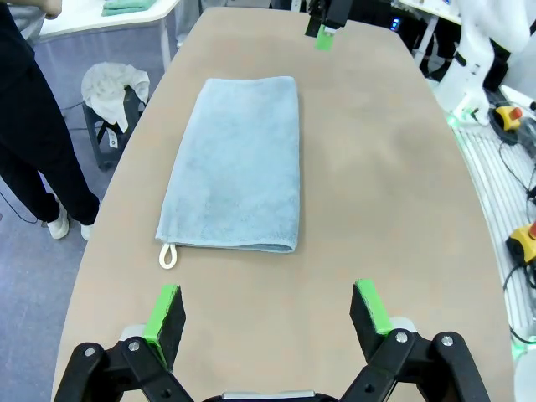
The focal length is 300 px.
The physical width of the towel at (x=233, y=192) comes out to 18.1 cm.
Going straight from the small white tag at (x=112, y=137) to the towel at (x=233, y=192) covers 118.6 cm.
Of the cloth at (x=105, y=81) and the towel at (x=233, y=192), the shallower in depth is the towel.
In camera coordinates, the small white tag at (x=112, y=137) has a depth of 131.3 cm.
